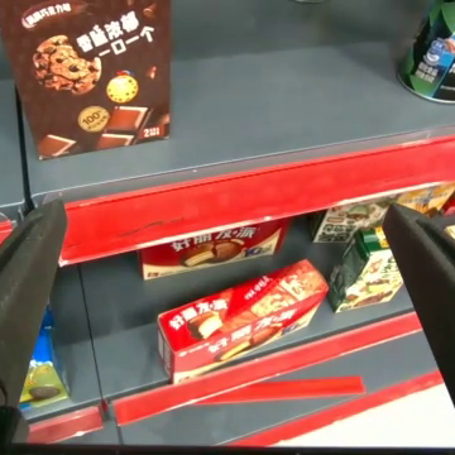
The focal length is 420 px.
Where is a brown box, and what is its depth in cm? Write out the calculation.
Position in the image: (87, 46)
Endpoints: (15, 79), (169, 79)
Apparent size = 169 - 15 = 154 px
True size ~ 9.5 cm
Depth = focal length * true size / apparent size = 420 * 9.5 / 154 = 25.9 cm
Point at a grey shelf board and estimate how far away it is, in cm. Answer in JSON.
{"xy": [290, 95], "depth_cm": 35.3}
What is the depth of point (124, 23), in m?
0.236
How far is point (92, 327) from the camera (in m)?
0.655
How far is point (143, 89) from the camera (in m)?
0.272
